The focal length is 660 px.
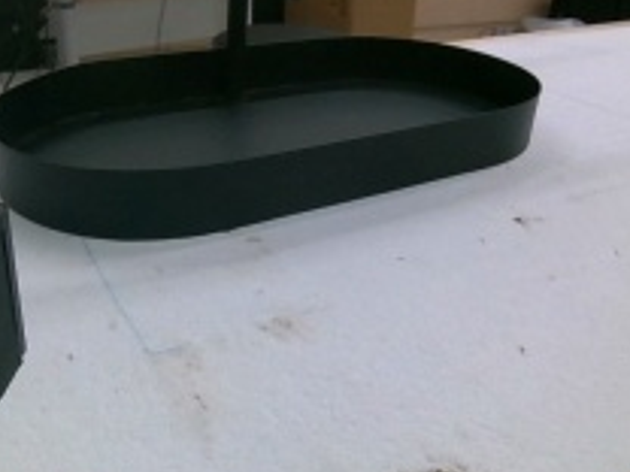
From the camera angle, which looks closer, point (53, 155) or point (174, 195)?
point (174, 195)

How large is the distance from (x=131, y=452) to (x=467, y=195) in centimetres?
19.8

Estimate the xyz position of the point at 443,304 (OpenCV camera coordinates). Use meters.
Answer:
(0.044, 0.023, 0.234)

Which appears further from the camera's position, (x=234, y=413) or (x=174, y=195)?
(x=174, y=195)

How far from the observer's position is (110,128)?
35.3 cm

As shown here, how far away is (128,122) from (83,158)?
5.1 cm

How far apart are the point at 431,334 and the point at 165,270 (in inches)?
3.83

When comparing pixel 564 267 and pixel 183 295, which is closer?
pixel 183 295

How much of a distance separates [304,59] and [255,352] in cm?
26.7

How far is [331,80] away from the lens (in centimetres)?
43.6

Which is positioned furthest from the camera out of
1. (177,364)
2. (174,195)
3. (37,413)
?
(174,195)

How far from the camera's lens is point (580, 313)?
0.770 ft

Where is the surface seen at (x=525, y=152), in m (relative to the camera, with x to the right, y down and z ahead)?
(0.113, -0.045, 0.360)

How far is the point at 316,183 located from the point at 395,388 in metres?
0.11

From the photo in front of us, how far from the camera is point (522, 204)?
30.4 centimetres

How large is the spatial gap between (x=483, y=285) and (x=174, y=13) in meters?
1.90

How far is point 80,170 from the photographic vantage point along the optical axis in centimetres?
24.0

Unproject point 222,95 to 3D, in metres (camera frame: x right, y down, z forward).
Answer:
(-0.057, -0.087, 0.398)

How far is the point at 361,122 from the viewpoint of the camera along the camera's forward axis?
385 millimetres

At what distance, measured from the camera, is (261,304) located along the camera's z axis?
22.7cm

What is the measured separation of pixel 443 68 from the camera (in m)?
0.44

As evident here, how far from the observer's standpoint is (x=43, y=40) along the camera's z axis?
8.536ft

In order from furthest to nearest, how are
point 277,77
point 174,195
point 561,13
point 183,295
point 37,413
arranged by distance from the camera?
1. point 561,13
2. point 277,77
3. point 174,195
4. point 183,295
5. point 37,413
